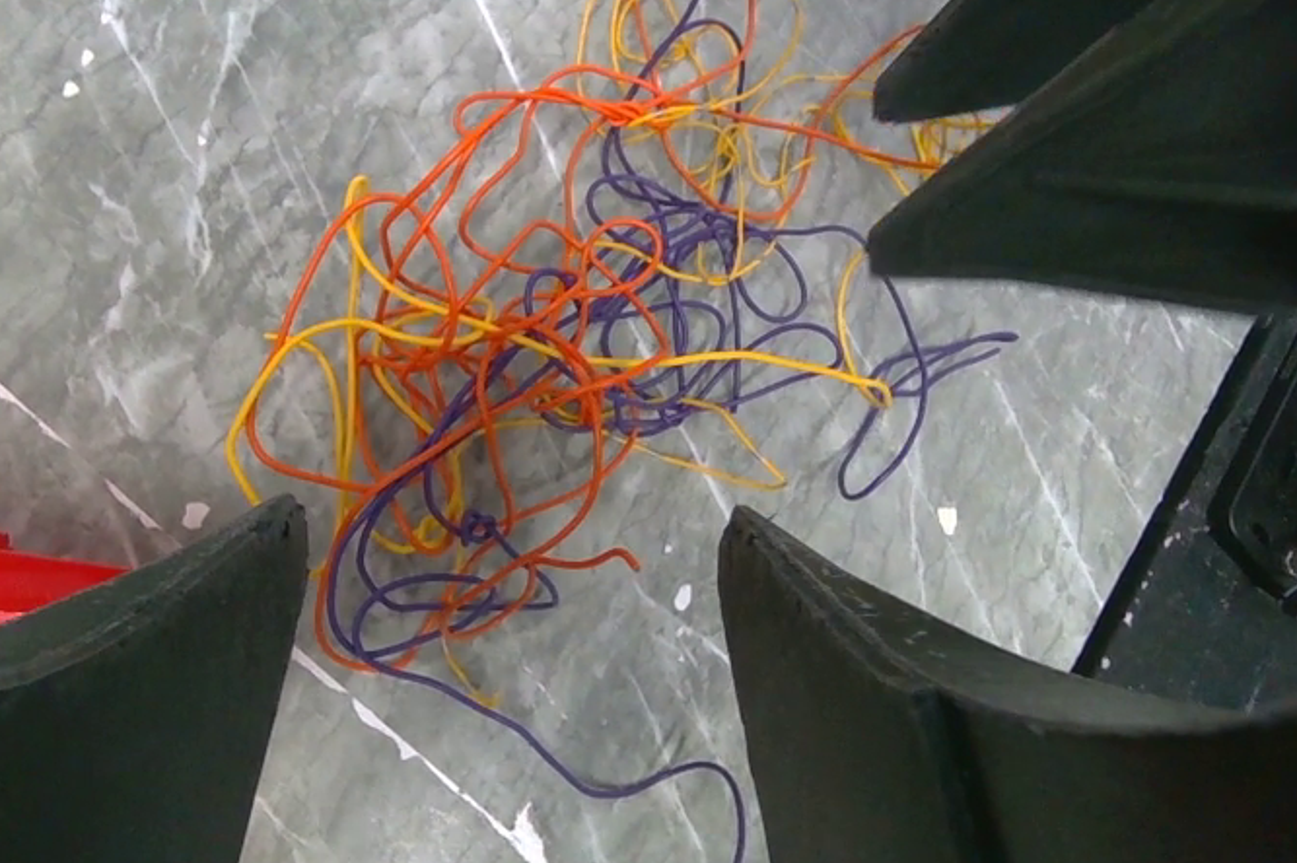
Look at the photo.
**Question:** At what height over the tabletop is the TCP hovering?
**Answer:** 3.7 inches

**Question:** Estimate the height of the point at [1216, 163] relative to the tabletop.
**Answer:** 5.9 inches

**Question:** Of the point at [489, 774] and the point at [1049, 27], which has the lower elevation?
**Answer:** The point at [489, 774]

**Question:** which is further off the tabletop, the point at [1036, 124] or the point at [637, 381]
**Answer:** The point at [1036, 124]

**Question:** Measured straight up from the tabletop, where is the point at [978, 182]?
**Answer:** 4.8 inches

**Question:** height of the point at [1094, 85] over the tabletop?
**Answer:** 5.7 inches

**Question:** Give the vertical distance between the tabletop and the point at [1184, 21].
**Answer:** 6.3 inches

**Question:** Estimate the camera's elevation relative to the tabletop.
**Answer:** 9.4 inches

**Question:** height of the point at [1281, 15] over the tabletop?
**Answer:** 6.5 inches

